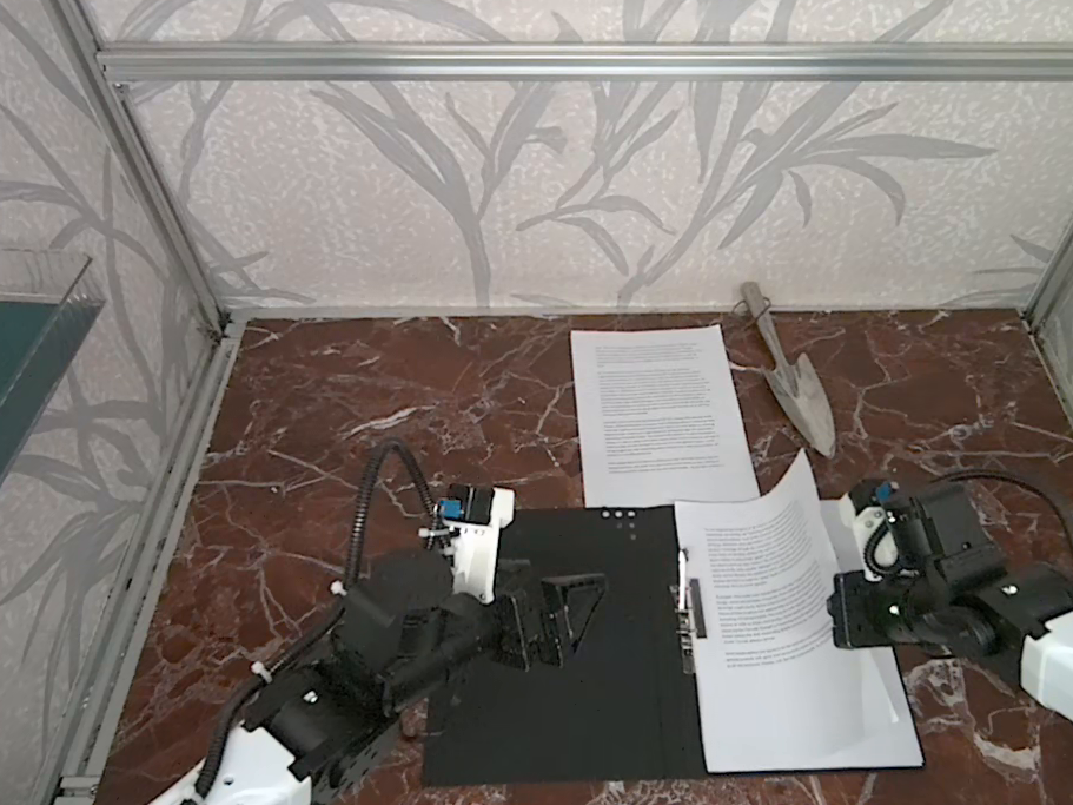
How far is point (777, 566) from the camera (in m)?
0.97
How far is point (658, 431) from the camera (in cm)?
110.7
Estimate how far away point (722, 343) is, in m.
1.21
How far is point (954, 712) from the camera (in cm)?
88.4
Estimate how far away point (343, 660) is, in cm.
60.7
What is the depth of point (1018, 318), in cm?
125.8
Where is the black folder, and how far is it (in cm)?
(622, 700), 88.3 cm
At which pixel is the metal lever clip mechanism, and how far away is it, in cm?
(689, 620), 92.8 cm
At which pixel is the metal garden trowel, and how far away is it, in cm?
(790, 378), 116.1 cm
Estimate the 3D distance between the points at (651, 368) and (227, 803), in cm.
77.3
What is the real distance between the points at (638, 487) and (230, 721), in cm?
58.2
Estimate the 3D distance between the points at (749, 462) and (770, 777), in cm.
37.5
